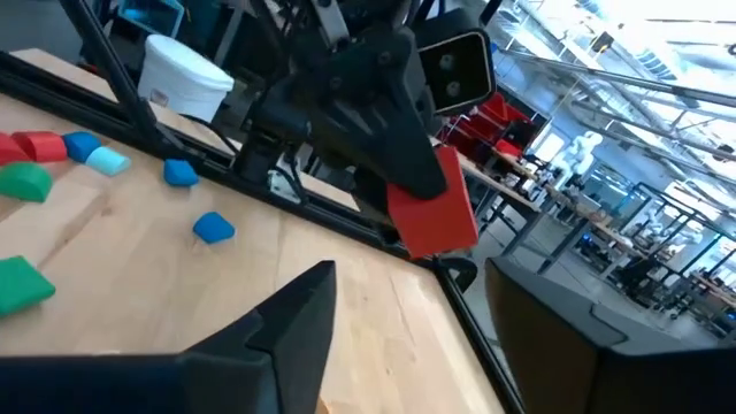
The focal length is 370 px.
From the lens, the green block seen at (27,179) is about 32.5 centimeters away.
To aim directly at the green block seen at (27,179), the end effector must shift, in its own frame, down.
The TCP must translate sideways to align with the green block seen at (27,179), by 31.5 centimeters to the left.
